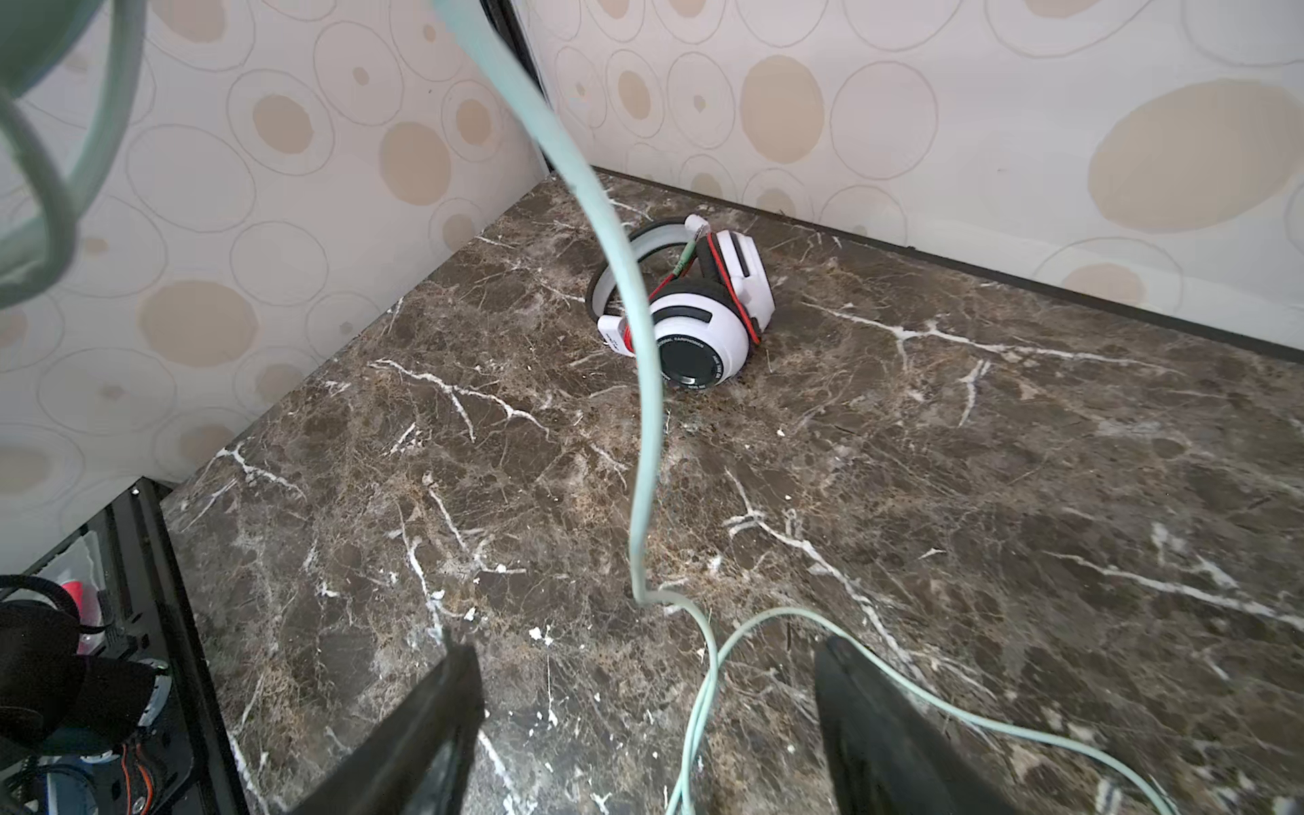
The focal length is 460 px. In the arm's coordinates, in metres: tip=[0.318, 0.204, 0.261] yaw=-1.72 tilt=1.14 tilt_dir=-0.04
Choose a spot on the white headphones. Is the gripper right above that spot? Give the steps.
White headphones: at (713, 312)
Going straight down, the gripper lands at: (740, 742)
Offset right in the image ≈ 0.019 m, ignoring height (the point only appears left of the landing spot because of the viewpoint)
Offset up in the image ≈ 0.264 m
Image right, in the arm's axes = (cos(yaw), sin(yaw)) = (cos(-1.72), sin(-1.72)) = (-0.149, -0.989)
Image up, in the arm's axes = (-sin(yaw), cos(yaw)) = (0.989, -0.149)
Move = offset right × image right + offset up × image up = 0.019 × (-0.149, -0.989) + 0.264 × (0.989, -0.149) = (0.258, -0.058) m
Goal = tip + move = (0.318, 0.204) + (0.258, -0.058) = (0.576, 0.146) m
Distance to move = √(0.258² + (-0.058)²) = 0.264 m
Lined up (within 0.02 m)? 0.264 ≥ 0.02, so no
